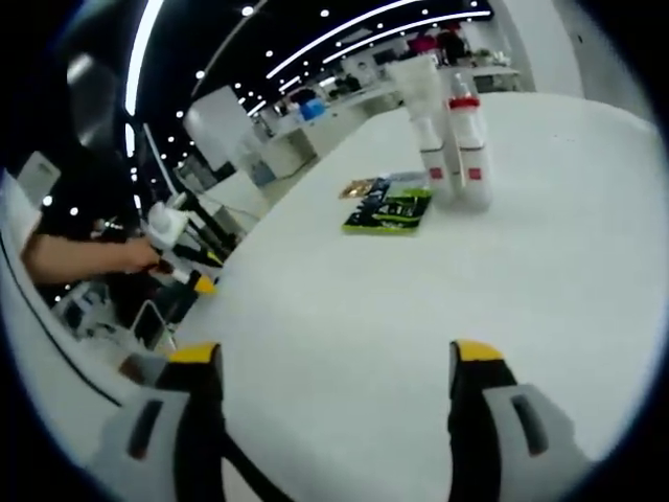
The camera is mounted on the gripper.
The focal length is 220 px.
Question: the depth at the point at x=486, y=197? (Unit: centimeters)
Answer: About 20 centimeters.

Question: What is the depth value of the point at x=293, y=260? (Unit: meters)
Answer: Approximately 0.33 meters.

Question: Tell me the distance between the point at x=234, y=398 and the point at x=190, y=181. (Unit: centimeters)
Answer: Straight line: 547 centimeters.

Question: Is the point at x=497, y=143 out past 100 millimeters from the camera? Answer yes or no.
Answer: Yes

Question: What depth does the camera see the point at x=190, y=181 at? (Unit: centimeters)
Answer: Estimated at 417 centimeters.

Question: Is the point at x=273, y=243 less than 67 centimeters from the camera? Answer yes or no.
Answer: Yes

